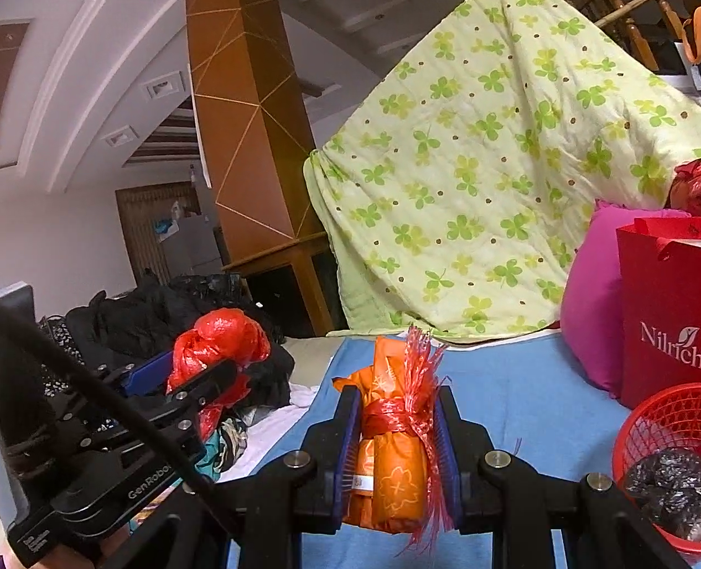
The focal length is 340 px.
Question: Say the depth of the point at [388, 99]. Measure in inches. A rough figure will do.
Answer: 47 inches

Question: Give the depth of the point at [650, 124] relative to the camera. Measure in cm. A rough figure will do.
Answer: 45 centimeters

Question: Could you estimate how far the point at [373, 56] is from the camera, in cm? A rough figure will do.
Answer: 341 centimeters

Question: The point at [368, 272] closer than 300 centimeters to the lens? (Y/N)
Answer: Y

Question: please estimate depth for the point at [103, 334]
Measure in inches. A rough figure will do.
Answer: 29 inches

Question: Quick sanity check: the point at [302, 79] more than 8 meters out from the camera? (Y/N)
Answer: N

